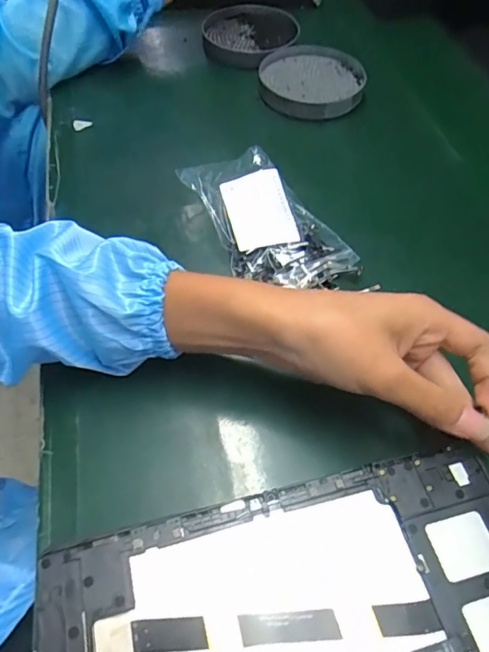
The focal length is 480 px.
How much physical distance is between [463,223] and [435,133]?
0.393 feet

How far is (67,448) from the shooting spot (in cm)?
29.7

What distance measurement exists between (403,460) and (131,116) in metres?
0.463

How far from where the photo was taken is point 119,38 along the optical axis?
1.762ft

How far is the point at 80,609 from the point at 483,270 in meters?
0.380

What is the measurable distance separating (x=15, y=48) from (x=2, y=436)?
998mm

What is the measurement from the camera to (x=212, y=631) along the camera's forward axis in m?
0.222

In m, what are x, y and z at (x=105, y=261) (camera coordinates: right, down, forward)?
(-0.081, -0.038, 0.278)

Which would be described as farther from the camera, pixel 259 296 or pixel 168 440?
pixel 168 440

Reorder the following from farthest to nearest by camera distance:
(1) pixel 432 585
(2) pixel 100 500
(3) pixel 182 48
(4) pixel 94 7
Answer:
(3) pixel 182 48, (4) pixel 94 7, (2) pixel 100 500, (1) pixel 432 585

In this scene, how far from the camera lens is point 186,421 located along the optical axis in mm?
311

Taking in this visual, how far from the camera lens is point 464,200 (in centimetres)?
44.4

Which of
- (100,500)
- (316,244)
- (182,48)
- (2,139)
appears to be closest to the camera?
(100,500)

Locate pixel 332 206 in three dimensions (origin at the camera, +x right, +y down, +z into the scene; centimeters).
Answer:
(7.6, -10.4, 41.8)

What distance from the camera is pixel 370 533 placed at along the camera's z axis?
25.0 centimetres

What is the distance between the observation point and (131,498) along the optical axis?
0.274 m

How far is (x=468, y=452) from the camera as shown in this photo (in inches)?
10.80

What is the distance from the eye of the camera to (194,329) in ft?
0.915

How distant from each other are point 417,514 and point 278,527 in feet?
0.242

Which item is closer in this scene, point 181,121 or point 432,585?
point 432,585

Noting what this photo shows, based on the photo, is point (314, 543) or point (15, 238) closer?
point (314, 543)

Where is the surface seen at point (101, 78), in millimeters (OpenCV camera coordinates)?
(-164, -283, 550)

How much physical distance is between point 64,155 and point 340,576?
0.461m
